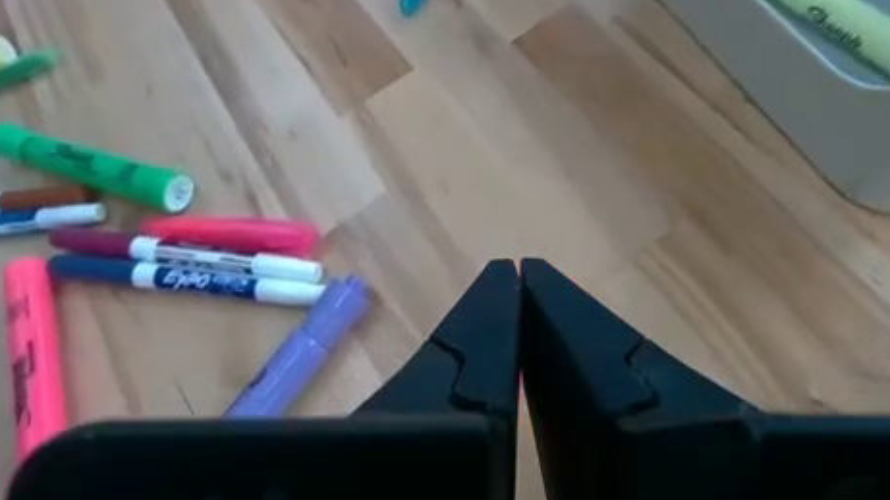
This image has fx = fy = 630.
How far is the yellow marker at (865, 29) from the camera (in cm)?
23.9
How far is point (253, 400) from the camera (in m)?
0.230
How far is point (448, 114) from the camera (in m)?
0.290
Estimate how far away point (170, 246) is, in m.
0.274
